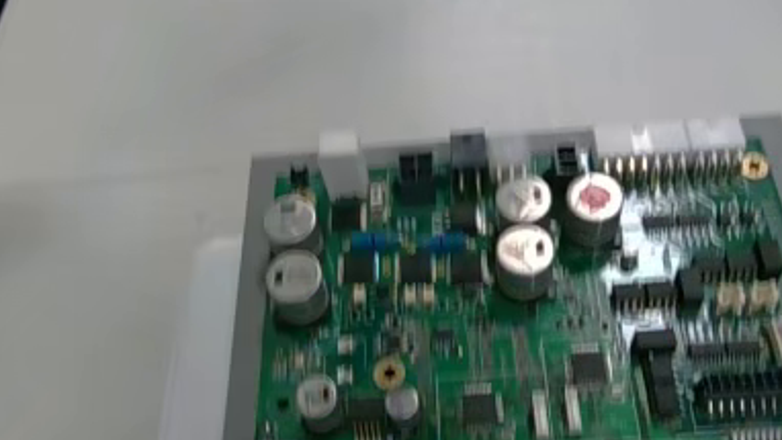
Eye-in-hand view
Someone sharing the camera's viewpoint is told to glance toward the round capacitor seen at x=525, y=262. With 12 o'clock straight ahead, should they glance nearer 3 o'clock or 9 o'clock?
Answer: 3 o'clock
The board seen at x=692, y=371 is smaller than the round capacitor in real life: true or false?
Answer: false
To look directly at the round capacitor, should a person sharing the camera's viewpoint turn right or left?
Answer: right
